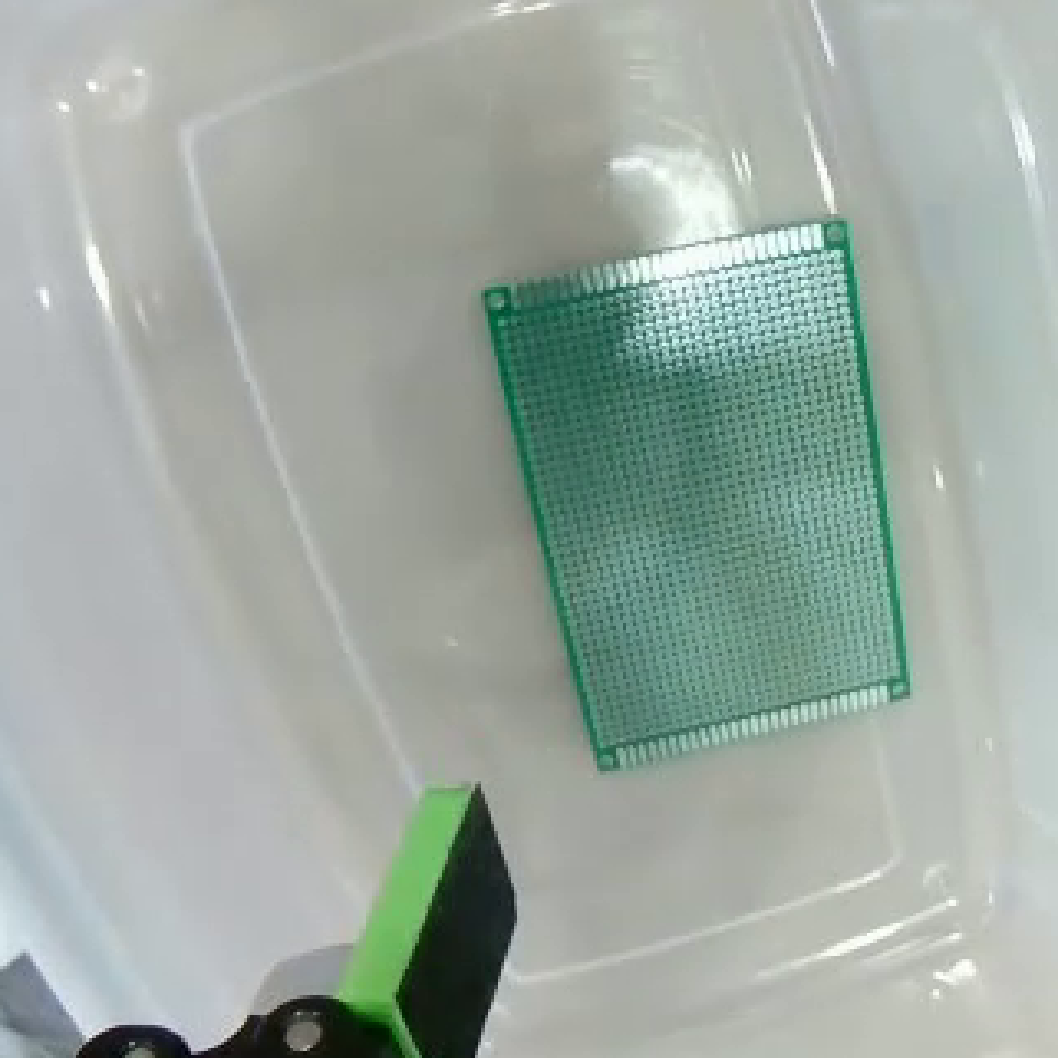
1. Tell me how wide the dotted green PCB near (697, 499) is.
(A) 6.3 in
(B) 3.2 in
B
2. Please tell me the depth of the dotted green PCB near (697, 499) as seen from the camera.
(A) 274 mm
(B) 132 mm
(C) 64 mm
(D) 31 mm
A
